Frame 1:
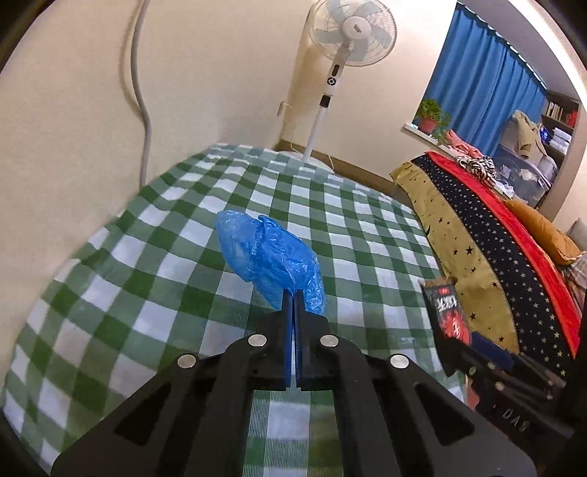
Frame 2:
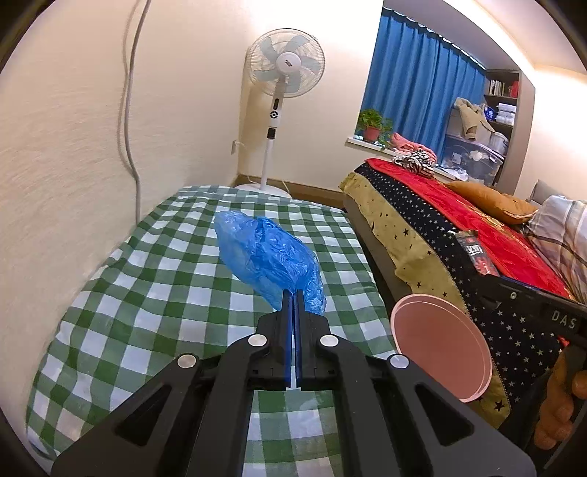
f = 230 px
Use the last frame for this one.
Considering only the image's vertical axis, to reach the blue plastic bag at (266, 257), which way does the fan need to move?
Down
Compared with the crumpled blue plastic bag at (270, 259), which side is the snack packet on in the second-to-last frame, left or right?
Right
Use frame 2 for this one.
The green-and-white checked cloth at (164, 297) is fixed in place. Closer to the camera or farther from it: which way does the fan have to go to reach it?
Closer
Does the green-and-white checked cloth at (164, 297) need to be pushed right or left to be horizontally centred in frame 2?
Right
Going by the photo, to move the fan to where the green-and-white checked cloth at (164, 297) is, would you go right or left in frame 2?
Left
